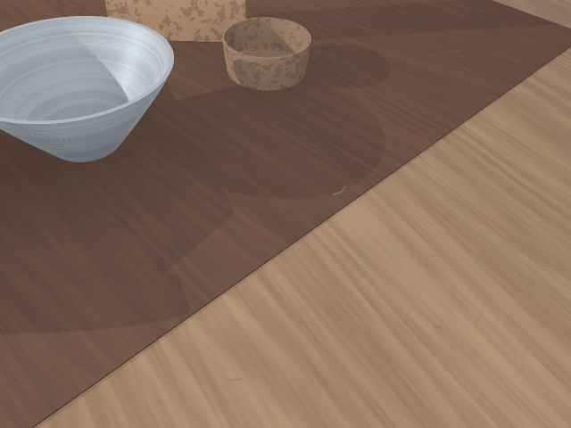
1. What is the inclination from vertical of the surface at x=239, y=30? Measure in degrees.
5 degrees
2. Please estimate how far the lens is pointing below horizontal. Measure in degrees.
44 degrees
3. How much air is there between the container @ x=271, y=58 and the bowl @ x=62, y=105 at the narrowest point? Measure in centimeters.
4.2 centimeters
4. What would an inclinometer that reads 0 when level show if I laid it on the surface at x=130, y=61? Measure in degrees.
55 degrees
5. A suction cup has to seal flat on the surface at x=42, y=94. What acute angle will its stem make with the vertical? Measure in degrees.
53 degrees
